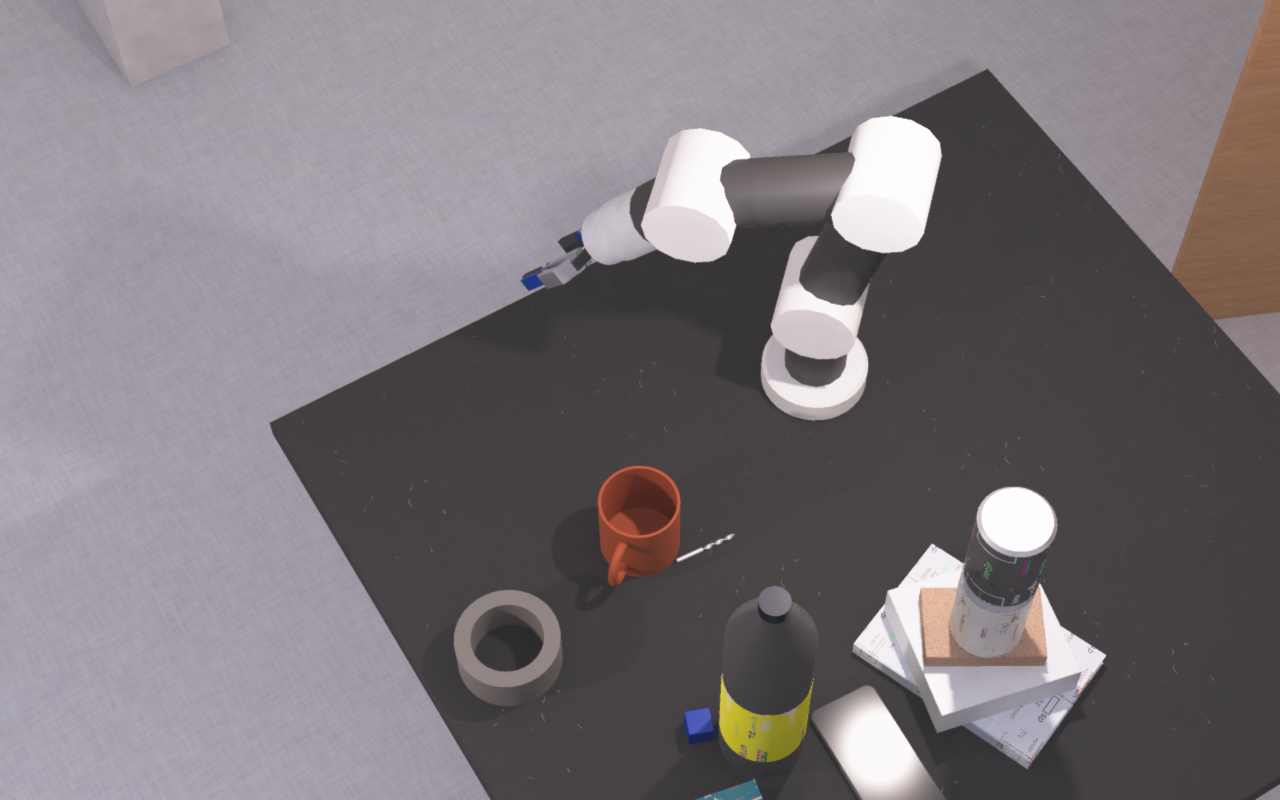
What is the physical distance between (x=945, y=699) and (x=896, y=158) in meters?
0.542

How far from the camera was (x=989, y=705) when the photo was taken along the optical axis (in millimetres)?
2155

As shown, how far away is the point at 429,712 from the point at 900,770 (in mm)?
985

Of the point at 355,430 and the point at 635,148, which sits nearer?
the point at 355,430

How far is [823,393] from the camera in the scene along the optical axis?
7.775 ft

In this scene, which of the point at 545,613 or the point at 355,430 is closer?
the point at 545,613

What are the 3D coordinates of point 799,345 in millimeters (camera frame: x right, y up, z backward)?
(170, 58, -2286)

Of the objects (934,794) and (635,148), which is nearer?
(934,794)

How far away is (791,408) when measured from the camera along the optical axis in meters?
2.380

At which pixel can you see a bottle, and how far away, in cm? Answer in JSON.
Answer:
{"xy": [766, 683], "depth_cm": 197.7}

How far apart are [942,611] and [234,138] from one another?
177.9 centimetres

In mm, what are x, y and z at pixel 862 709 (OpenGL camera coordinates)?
(229, -318, -2200)

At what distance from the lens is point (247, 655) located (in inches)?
119.06

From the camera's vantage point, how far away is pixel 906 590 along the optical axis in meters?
2.209

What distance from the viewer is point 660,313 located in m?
2.470

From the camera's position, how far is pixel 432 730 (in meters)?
2.962

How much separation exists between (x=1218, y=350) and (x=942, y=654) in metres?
0.555

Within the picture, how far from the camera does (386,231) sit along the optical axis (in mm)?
3412
